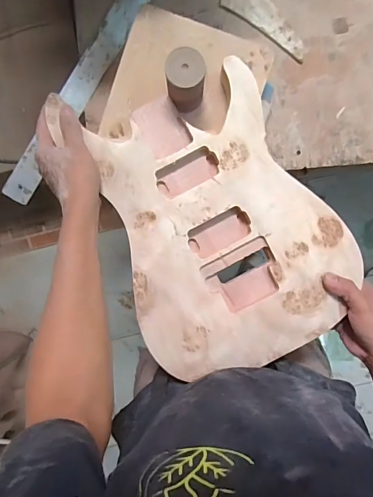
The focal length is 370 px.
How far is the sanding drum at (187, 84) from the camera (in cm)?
47.1
